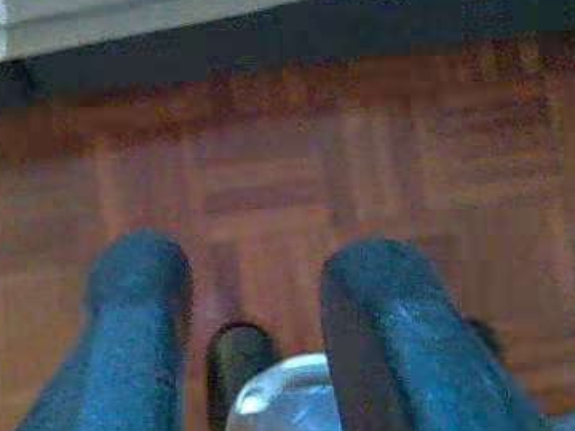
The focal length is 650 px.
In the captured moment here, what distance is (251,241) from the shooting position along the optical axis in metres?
0.645

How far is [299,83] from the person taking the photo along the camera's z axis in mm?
659

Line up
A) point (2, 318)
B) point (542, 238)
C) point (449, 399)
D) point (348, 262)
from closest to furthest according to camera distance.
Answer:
point (449, 399) < point (348, 262) < point (2, 318) < point (542, 238)

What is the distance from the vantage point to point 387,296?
8.3 centimetres

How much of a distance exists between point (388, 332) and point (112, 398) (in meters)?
0.033

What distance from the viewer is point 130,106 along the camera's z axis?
62.5 centimetres

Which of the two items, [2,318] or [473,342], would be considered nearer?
[473,342]

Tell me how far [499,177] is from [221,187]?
28.5cm

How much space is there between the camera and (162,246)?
94mm

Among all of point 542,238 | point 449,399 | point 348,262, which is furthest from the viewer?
point 542,238

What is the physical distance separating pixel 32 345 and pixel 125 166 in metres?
0.195

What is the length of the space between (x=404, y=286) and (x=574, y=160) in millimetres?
686

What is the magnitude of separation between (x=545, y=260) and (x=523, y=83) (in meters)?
0.183

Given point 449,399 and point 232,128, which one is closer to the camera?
point 449,399

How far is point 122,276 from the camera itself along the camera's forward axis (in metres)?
0.084

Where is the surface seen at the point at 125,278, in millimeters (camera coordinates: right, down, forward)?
(-21, 8, 83)

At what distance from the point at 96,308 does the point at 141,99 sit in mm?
577

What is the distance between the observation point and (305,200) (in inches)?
25.85

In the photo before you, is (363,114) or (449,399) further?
(363,114)

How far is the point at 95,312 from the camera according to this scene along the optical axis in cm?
7.6

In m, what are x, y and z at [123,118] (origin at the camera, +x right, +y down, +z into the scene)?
(-0.161, -0.094, 0.623)

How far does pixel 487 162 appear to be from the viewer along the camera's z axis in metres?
0.690

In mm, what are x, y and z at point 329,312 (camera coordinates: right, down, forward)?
(6, 15, 103)
